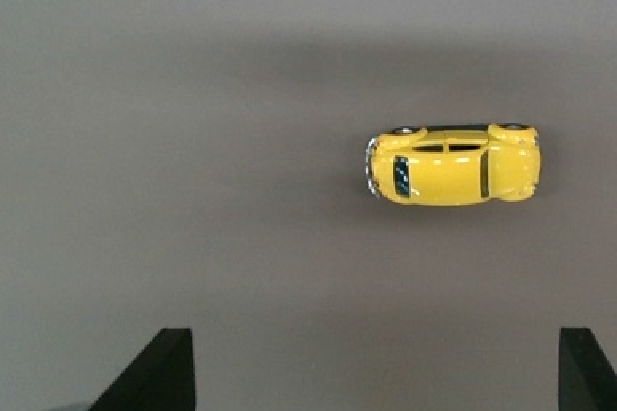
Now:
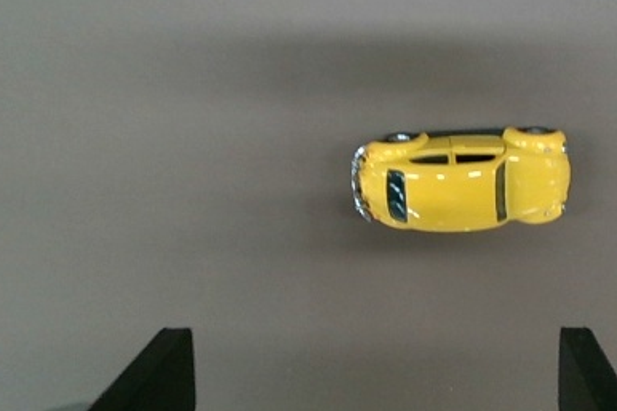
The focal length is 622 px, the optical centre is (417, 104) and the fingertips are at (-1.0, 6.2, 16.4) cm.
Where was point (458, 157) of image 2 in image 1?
[451, 146]
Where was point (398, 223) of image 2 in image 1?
[403, 199]
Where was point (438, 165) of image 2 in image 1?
[435, 152]
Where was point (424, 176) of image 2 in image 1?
[424, 161]
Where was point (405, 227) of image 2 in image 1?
[408, 202]
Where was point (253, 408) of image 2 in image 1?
[273, 358]
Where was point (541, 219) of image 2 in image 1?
[516, 197]
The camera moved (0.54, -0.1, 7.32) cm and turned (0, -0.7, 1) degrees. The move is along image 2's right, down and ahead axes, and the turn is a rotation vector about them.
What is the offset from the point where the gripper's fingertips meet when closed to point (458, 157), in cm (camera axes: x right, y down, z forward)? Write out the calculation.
Same point in image 1: (451, 146)
Lens distortion: small
Without the rotation = (451, 146) rotated by (0, 0.7, -1) degrees = (459, 145)
Shift in y = 145 - 157 = -12 px
Pixels from centre = 145 - 104 = 41 px
Depth = (focal length * move down - pixels from centre * move ahead) / shift = (622 * (-0.1) - 41 * 7.32) / (-12) = (-62.2 - 300.12) / (-12) = -362.32 / (-12) = 30.2 cm
Right of the camera = (x - centre x) * depth / focal length = (458 - 417) * 30.2 / 622 = 2.0 cm
Down from the camera = (y - centre y) * depth / focal length = (157 - 104) * 30.2 / 622 = 2.6 cm
Offset = (right, down, depth) - fingertips = (2.0, 2.6, 30.2) - (-1.0, 6.2, 16.4) = (3.0, -3.6, 13.8) cm
Would closing now pinch that exact spot? no
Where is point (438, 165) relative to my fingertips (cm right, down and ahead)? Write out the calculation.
Same point in image 1: (435, 152)
Lens distortion: small, but there's too little parallax to triangulate reliably
Depth by eye ≈ 29.3 cm
Right of the camera = (x - centre x) * depth / focal length = (438 - 417) * 29.3 / 622 = 1.0 cm
Down from the camera = (y - centre y) * depth / focal length = (165 - 104) * 29.3 / 622 = 2.9 cm
Offset = (right, down, depth) - fingertips = (1.0, 2.9, 29.3) - (-1.0, 6.2, 16.4) = (2.0, -3.3, 12.9) cm
Would closing now pinch that exact spot? no
